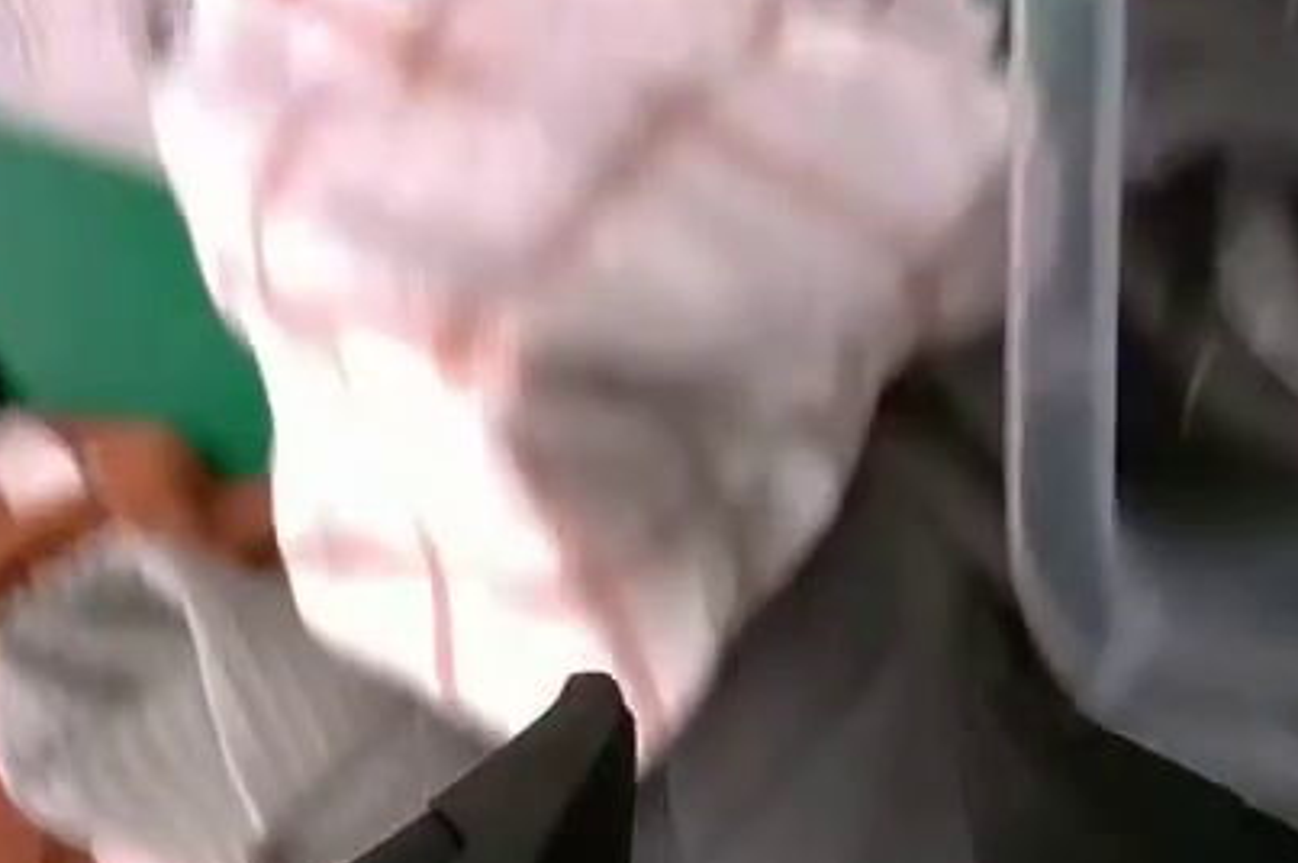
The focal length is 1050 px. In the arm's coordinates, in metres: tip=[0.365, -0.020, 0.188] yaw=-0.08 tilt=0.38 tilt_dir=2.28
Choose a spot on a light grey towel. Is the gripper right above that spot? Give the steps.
Light grey towel: at (198, 745)
Where the gripper would land: (900, 588)
Offset right in the picture ~ -0.156 m
Offset up in the picture ~ -0.037 m
Picture right, in the arm's axes = (cos(yaw), sin(yaw)) = (cos(-0.08), sin(-0.08)) = (0.997, -0.080)
Picture up, in the arm's axes = (-sin(yaw), cos(yaw)) = (0.080, 0.997)
Move = offset right * picture right + offset up * picture up = -0.156 * (0.997, -0.080) + (-0.037) * (0.080, 0.997) = (-0.158, -0.024) m
New position = tip + move = (0.365, -0.020) + (-0.158, -0.024) = (0.207, -0.044) m
Length of the move = sqrt((-0.158)**2 + (-0.024)**2) = 0.160 m
Lined up (within 0.02 m)? 0.160 >= 0.02, so no
